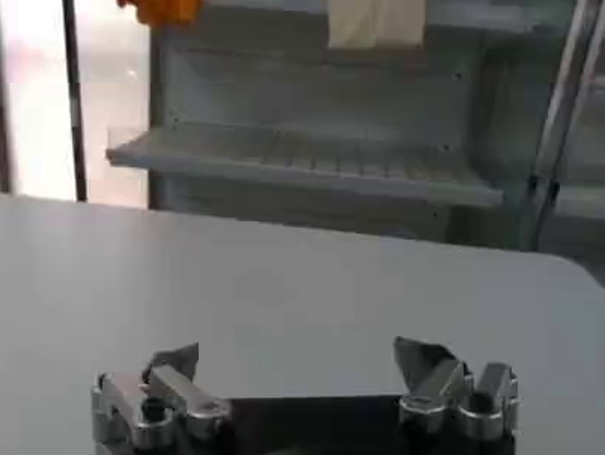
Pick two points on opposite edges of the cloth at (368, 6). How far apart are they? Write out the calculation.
True span ≈ 19.1 cm
Endpoints: (328, 6), (425, 6)
Span in the image = 425 - 328 = 97 px
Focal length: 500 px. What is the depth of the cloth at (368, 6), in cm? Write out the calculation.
Depth = focal length × true span / span in the image = 500 × 19.1 / 97 = 98.5 cm
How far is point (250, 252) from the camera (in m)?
0.52
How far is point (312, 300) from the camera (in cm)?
43.5
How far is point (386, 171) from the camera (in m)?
1.17
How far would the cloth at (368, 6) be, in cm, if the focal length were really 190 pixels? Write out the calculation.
Depth = focal length × true span / span in the image = 190 × 19.1 / 97 = 37.4 cm
